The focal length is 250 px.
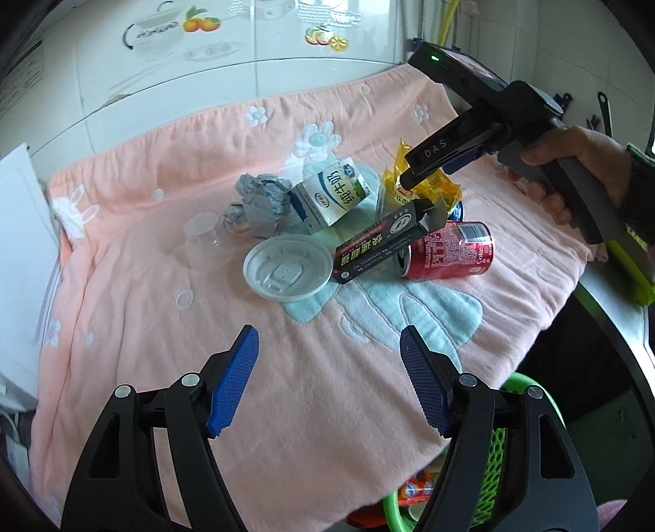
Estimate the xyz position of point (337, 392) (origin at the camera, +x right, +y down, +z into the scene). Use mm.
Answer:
(7, 103, 184)

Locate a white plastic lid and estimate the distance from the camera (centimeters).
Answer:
[286,269], 27.7 centimeters

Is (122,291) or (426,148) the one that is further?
(122,291)

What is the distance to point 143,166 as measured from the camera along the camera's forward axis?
308 millimetres

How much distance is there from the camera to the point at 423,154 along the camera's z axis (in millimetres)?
178

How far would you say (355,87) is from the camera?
437 mm

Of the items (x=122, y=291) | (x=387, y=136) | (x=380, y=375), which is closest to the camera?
(x=380, y=375)

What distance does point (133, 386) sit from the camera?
0.164 metres

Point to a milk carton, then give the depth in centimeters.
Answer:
(331, 194), 30.6 centimeters

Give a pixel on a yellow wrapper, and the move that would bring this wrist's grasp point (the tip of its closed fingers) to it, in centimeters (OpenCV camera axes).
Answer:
[440, 188], offset (12.4, -12.0, 12.4)

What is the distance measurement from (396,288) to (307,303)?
9.7 centimetres

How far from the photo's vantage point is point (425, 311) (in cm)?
24.6

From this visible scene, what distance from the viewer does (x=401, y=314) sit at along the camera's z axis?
0.243 m

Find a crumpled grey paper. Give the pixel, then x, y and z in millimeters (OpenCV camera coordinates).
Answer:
[262,202], at (-76, -70, 271)

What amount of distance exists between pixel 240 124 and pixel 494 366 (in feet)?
1.600

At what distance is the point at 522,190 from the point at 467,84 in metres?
0.508

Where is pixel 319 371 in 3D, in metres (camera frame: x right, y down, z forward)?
(-0.008, 0.090, 0.198)

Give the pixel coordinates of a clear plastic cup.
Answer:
(204, 240)

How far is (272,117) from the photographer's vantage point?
0.386m

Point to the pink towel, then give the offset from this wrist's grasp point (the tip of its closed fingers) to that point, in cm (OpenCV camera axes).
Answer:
(172, 192), offset (-27.9, -16.2, 24.0)

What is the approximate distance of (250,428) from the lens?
159mm

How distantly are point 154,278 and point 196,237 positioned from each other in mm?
85

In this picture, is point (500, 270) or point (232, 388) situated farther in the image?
point (500, 270)
